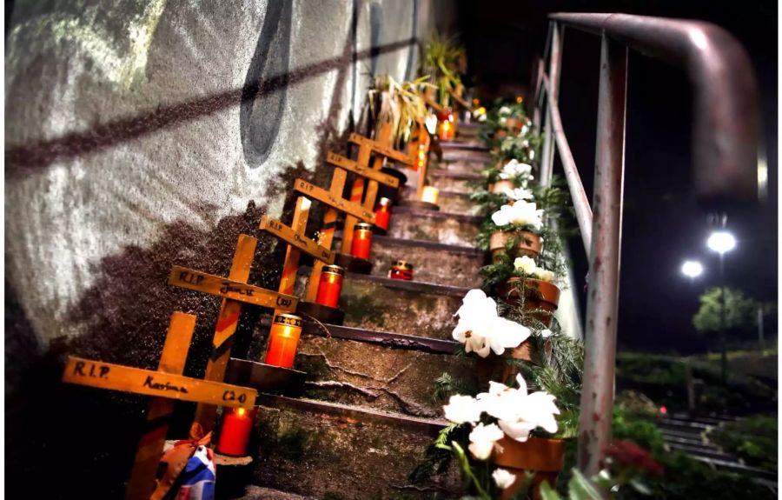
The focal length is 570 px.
the rusty metal pipe @ column 606, row 261 maximum length - 846 mm
length estimate for the red votive candle @ column 283, row 340 - 155 mm
the rusty metal pipe @ column 606, row 261 range from camera - 1105 mm
